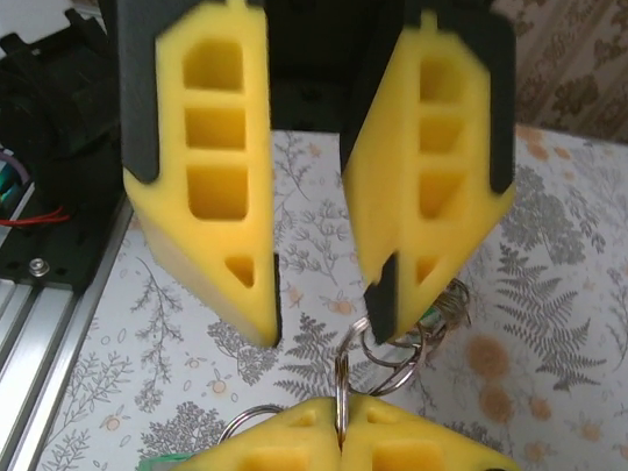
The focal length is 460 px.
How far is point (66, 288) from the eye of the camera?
354mm

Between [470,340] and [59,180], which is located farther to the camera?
[470,340]

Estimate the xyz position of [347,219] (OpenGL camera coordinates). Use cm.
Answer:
(3.3, 1.6, -45.3)

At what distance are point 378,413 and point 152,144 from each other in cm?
6.2

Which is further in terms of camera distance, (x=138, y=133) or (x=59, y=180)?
(x=59, y=180)

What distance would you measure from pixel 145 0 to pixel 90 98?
265 mm

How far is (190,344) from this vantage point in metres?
0.346

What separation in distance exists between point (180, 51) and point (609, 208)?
1.962 ft

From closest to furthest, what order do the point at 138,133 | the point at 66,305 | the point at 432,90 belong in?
the point at 138,133 → the point at 432,90 → the point at 66,305

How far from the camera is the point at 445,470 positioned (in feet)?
0.213

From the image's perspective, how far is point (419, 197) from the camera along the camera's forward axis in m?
0.094

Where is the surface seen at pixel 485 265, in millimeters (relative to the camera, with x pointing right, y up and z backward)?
(172, -30, -446)

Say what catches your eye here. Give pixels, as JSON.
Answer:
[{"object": "green-headed key", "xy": [156, 469]}]

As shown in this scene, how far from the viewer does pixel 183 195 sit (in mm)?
81

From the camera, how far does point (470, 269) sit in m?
0.439

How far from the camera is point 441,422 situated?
339mm

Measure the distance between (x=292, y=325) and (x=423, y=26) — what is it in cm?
30.2

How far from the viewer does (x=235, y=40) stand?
85mm
